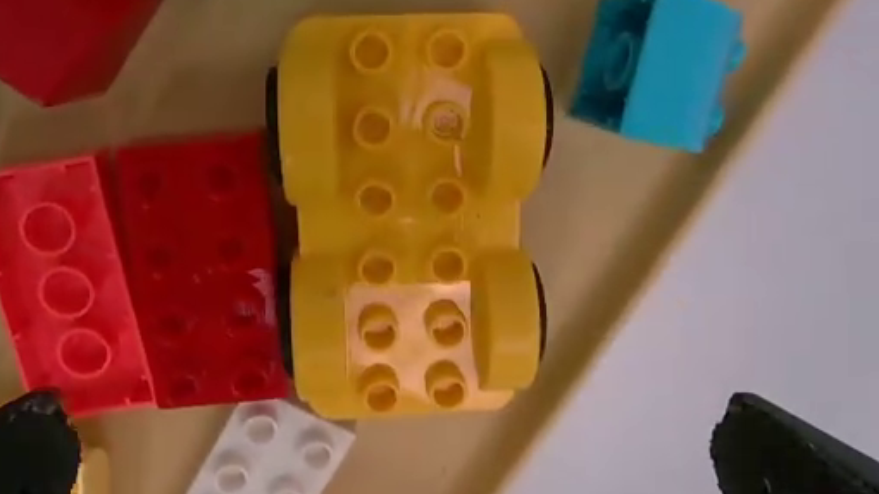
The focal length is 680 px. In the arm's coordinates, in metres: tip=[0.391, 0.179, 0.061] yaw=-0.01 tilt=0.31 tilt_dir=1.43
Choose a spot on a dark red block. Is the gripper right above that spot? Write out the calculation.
Dark red block: pixel (199, 267)
Going straight down, the gripper lands at: (380, 296)
Offset right in the image ≈ -0.041 m
Offset up in the image ≈ 0.007 m
Image right, in the arm's axes = (cos(yaw), sin(yaw)) = (cos(-0.01), sin(-0.01)) = (1.000, -0.010)
Image up, in the arm's axes = (-sin(yaw), cos(yaw)) = (0.010, 1.000)
Move = offset right * image right + offset up * image up = -0.041 * (1.000, -0.010) + 0.007 * (0.010, 1.000) = (-0.041, 0.007) m
Target = tip + move = (0.391, 0.179) + (-0.041, 0.007) = (0.350, 0.186) m
Distance to move = sqrt((-0.041)^2 + 0.007^2) = 0.042 m
Lined up (within 0.02 m)? 0.042 >= 0.02, so no
